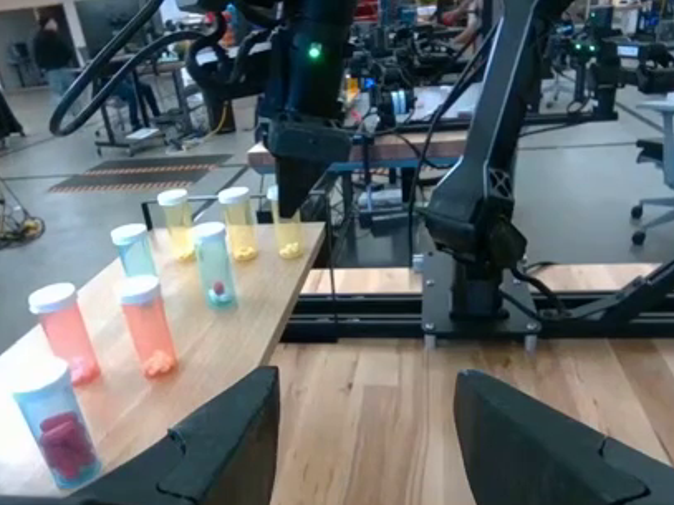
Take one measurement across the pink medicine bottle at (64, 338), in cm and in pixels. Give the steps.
Real span: about 6.3 cm
Edges: (49, 287), (78, 384)
Apparent span = sqrt((78 - 49)^2 + (384 - 287)^2) = 101 px
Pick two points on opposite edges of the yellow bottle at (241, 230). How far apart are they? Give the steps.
Real span: about 6.7 cm
Edges: (232, 187), (248, 260)
Apparent span = sqrt((248 - 232)^2 + (260 - 187)^2) = 75 px
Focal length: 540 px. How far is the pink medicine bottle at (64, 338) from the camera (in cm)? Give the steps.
Distance from the camera = focal length * real span / apparent span = 540 * 6.3 / 101 = 33.7 cm
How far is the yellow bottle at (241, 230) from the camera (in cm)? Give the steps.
Distance from the camera = focal length * real span / apparent span = 540 * 6.7 / 75 = 48.2 cm
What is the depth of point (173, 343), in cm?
34.8
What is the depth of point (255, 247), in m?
0.50
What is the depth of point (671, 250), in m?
2.44
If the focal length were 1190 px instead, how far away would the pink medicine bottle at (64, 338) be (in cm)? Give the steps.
Distance from the camera = focal length * real span / apparent span = 1190 * 6.3 / 101 = 74.2 cm
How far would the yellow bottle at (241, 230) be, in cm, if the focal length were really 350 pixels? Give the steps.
Distance from the camera = focal length * real span / apparent span = 350 * 6.7 / 75 = 31.3 cm
